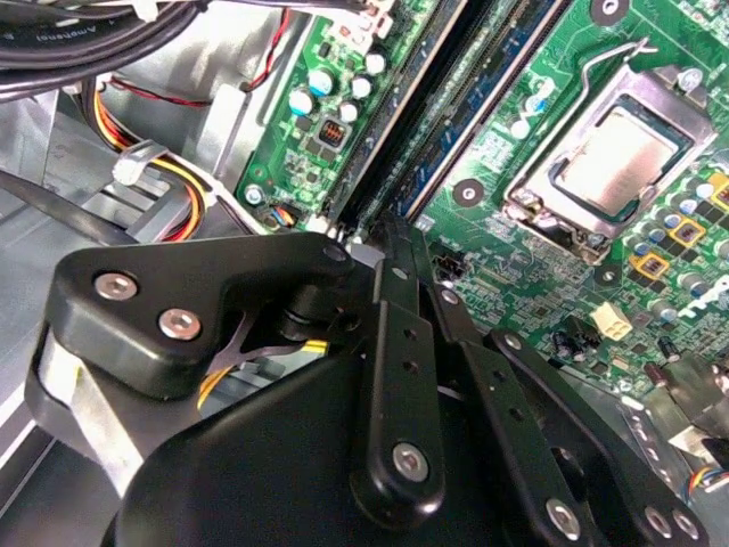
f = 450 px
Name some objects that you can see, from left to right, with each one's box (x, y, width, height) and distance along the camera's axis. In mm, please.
- black cable bundle: [0, 1, 205, 102], 99 mm
- white plastic connector: [62, 81, 20, 15], 131 mm
- red and black wire: [109, 75, 103, 32], 172 mm
- red and black wire: [240, 8, 50, 84], 155 mm
- green motherboard: [416, 0, 313, 397], 194 mm
- metal CPU socket: [505, 64, 213, 200], 162 mm
- white plastic connector: [590, 302, 43, 39], 196 mm
- silver capacitor: [624, 234, 26, 22], 183 mm
- silver capacitor: [649, 299, 29, 24], 197 mm
- silver capacitor: [653, 207, 28, 22], 174 mm
- silver capacitor: [669, 191, 29, 24], 171 mm
- silver capacitor: [679, 272, 31, 27], 193 mm
- silver capacitor: [685, 177, 29, 22], 169 mm
- silver capacitor: [714, 240, 15, 21], 185 mm

